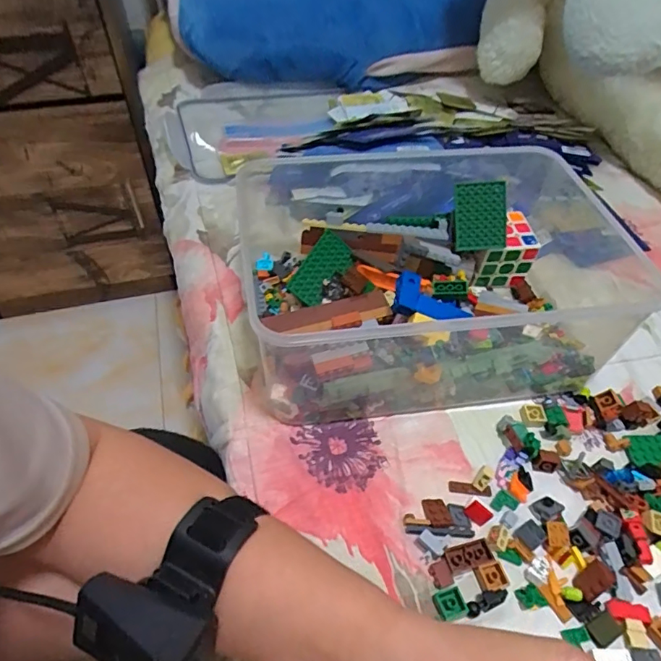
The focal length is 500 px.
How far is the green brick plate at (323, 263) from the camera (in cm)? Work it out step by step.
Opposite edges: (344, 241), (296, 298)
Actual span ≈ 7.2 cm
Span in the image = √((344 - 296)² + (298 - 241)²) = 75 px
Depth = focal length · actual span / span in the image = 500 · 7.2 / 75 = 48.0 cm
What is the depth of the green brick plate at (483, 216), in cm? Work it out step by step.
Opposite edges: (480, 181), (480, 251)
Actual span ≈ 6.7 cm
Span in the image = 251 - 181 = 70 px
Depth = focal length · actual span / span in the image = 500 · 6.7 / 70 = 47.9 cm
